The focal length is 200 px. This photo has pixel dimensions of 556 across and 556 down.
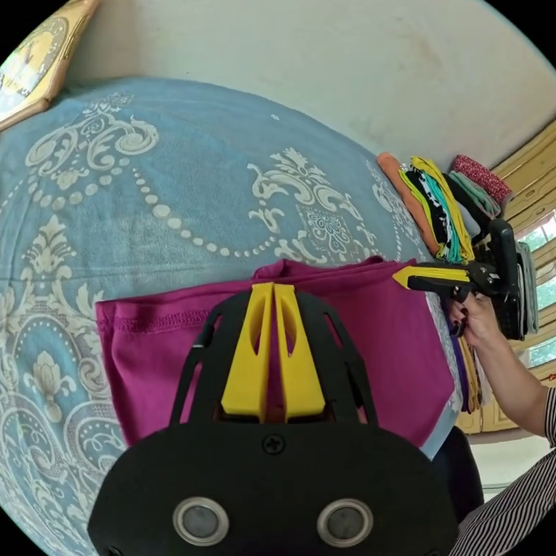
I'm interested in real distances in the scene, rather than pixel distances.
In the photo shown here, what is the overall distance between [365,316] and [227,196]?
12.28 inches

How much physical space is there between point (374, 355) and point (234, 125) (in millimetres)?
576

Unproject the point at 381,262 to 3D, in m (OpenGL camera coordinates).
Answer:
(0.220, 0.036, -0.397)

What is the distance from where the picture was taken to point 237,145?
37.4cm

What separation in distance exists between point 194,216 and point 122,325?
0.175 meters

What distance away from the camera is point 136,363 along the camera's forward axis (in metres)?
0.150

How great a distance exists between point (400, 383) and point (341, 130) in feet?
3.293

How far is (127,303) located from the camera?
0.167 m

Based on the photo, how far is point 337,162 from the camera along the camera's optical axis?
570 millimetres

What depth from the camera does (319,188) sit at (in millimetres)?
446

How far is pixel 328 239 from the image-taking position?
386 mm

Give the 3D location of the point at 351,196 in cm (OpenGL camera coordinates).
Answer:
(20.5, 23.0, -51.7)

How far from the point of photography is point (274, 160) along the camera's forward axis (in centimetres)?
40.9

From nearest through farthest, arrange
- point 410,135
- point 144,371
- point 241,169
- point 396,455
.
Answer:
point 396,455, point 144,371, point 241,169, point 410,135

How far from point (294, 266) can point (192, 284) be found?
0.138 metres

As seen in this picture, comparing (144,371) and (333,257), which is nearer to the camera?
(144,371)

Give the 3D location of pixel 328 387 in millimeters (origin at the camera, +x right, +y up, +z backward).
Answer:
(19, -39, -65)

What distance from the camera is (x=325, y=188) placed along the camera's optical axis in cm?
46.0

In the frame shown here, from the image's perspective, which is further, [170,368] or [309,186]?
[309,186]

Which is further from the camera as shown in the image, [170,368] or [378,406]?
[378,406]

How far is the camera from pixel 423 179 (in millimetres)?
671

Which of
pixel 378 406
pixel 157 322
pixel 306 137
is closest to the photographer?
pixel 157 322

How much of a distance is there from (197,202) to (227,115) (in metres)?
0.326
